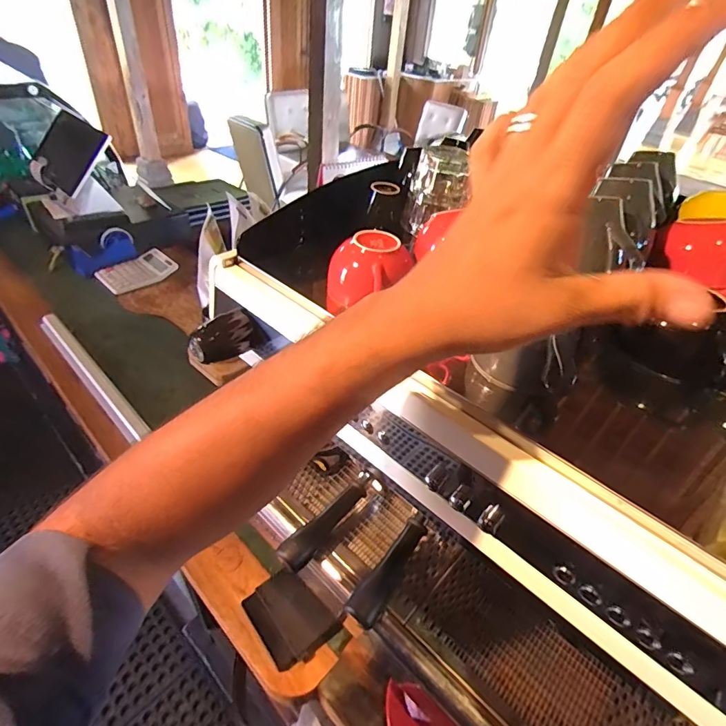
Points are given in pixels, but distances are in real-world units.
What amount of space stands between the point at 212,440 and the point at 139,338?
0.98 meters

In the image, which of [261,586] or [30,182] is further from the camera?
[30,182]

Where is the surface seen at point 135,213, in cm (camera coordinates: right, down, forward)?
(-68.1, -44.7, 129.0)

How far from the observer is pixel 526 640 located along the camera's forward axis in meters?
0.48

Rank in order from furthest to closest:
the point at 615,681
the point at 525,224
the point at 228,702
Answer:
the point at 228,702 → the point at 615,681 → the point at 525,224

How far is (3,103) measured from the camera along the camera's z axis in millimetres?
1548

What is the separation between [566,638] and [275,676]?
1.170 feet

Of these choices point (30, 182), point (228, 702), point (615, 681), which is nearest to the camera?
point (615, 681)

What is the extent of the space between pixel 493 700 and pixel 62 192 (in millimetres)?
1584

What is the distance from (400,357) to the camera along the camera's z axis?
21.2 centimetres

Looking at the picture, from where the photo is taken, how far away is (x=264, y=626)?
1.865ft

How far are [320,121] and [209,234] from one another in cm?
142.2

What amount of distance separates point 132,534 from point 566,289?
10.31 inches

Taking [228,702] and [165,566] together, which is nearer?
[165,566]

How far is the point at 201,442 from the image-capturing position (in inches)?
9.48

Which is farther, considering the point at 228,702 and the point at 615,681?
the point at 228,702

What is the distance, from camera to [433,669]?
0.45m

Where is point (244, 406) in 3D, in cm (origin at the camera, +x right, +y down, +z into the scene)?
(-6.6, 2.4, 23.9)

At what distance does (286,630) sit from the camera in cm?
56.2

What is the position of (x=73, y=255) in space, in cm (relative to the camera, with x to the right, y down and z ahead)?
(-76.8, -28.5, 114.3)

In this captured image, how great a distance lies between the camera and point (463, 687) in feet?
1.45

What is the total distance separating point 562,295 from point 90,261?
1.31 m

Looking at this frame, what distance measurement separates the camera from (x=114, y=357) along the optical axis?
1062mm
